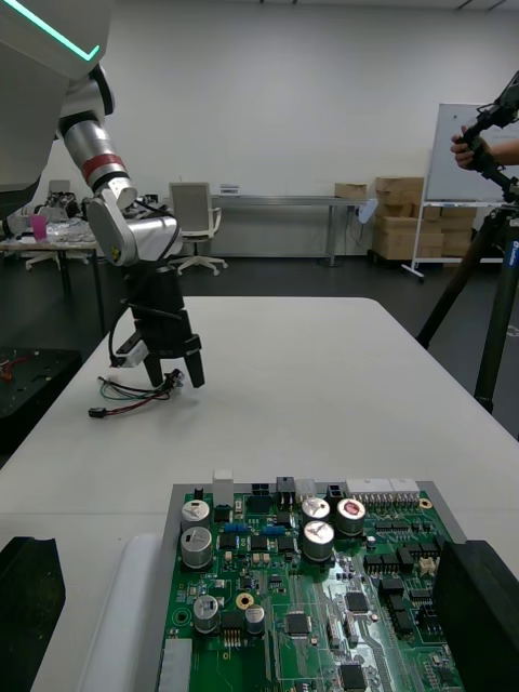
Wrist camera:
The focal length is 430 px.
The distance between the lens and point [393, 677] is 8in.
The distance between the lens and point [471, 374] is 102in.
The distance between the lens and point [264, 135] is 197in.
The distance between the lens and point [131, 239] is 24in.
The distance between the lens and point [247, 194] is 207in.
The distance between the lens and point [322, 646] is 8in.
